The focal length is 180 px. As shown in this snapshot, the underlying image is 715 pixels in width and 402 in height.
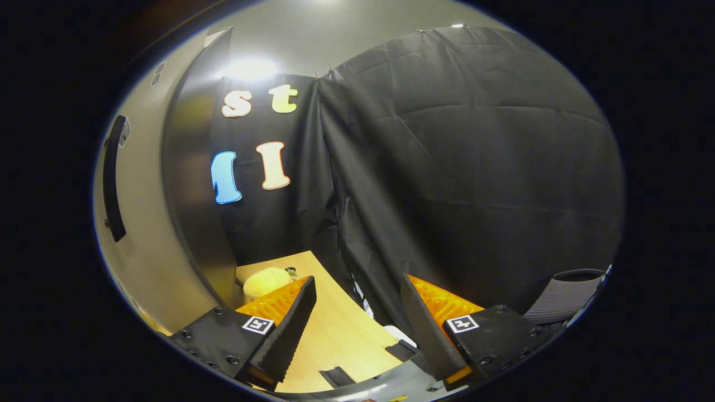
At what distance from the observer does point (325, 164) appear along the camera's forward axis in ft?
3.365

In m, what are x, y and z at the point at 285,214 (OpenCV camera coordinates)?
(-0.433, 0.064, 0.988)

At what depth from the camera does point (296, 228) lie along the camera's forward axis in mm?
1035

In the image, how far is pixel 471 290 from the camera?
18.90 inches

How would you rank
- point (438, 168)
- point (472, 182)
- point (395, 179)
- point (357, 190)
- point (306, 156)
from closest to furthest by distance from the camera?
point (472, 182), point (438, 168), point (395, 179), point (357, 190), point (306, 156)

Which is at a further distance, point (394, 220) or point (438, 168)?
point (394, 220)

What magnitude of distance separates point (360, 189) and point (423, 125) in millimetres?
442

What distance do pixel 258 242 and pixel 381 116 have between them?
977mm

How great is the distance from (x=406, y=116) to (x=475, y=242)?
57.4 centimetres

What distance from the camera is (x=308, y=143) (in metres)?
1.027

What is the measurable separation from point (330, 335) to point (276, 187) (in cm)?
87.9

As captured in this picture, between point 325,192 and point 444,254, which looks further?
point 325,192

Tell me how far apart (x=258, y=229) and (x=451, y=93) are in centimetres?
116.8

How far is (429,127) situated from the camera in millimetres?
536

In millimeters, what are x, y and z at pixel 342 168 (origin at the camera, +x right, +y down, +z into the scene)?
(-85, -220, 915)

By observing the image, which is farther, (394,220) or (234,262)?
(394,220)

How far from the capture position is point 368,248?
88.8 centimetres

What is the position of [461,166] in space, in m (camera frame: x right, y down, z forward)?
(0.327, -0.139, 0.484)

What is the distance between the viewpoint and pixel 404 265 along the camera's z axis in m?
0.697

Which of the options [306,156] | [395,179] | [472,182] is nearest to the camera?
[472,182]

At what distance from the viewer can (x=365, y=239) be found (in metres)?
0.906

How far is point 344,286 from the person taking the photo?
1.077 meters

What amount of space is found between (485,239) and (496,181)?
0.207m
